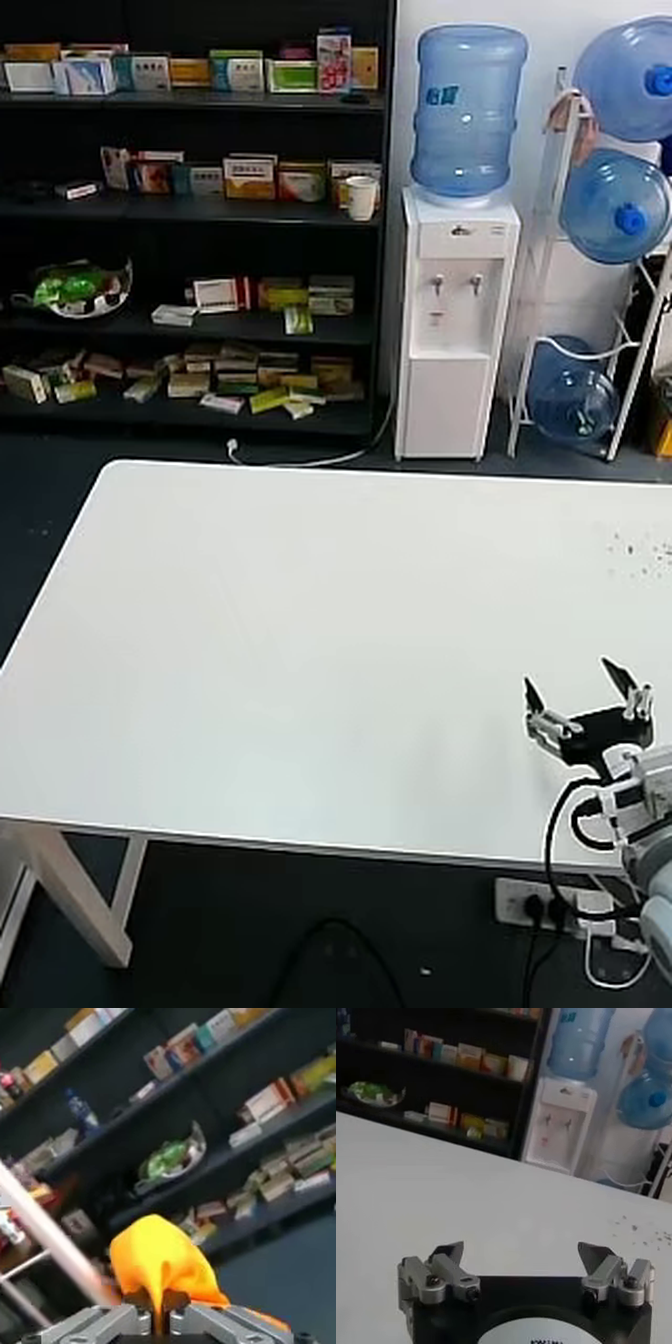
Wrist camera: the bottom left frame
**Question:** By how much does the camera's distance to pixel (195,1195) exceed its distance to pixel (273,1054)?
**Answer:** ~0.32 m

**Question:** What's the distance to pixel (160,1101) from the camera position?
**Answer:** ~1.87 m

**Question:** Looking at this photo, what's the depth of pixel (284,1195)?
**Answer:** ~1.91 m

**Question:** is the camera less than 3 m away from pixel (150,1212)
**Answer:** Yes

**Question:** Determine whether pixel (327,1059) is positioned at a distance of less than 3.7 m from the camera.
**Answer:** Yes

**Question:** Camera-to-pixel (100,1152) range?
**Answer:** ~1.99 m

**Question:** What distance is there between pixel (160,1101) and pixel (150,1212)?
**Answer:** ~0.51 m

